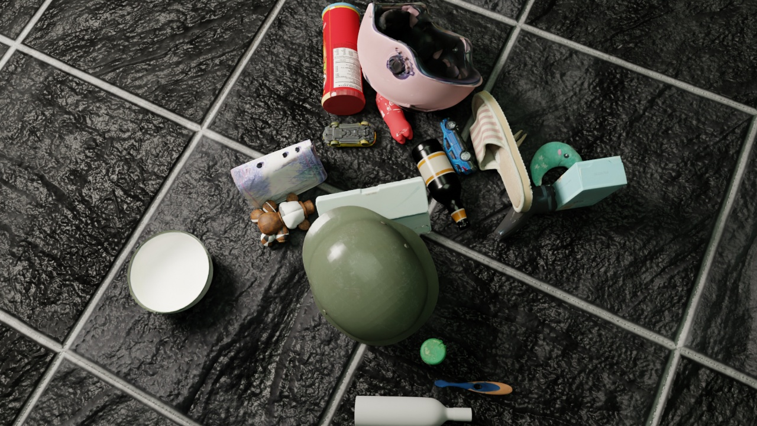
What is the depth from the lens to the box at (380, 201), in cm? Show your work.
Opposite edges: (319, 215), (427, 194)
Real span across the view ≈ 20.0 cm
Apparent span = √((427 − 319)² + (215 − 194)²) = 110 px
Focal length ≈ 540 px
Depth = focal length × real span / apparent span = 540 × 20.0 / 110 = 98.2 cm
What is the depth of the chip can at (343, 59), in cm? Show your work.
Opposite edges: (342, 2), (342, 115)
Real span across the view ≈ 23.1 cm
Apparent span = 115 − 2 = 113 px
Depth = focal length × real span / apparent span = 540 × 23.1 / 113 = 110.4 cm
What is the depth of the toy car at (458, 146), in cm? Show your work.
Opposite edges: (442, 120), (468, 174)
Real span across the view ≈ 11.7 cm
Apparent span = √((468 − 442)² + (174 − 120)²) = 60 px
Depth = focal length × real span / apparent span = 540 × 11.7 / 60 = 105.3 cm
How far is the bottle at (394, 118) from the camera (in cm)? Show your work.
Opposite edges: (377, 93), (403, 144)
Real span across the view ≈ 11.5 cm
Apparent span = √((403 − 377)² + (144 − 93)²) = 57 px
Depth = focal length × real span / apparent span = 540 × 11.5 / 57 = 108.9 cm
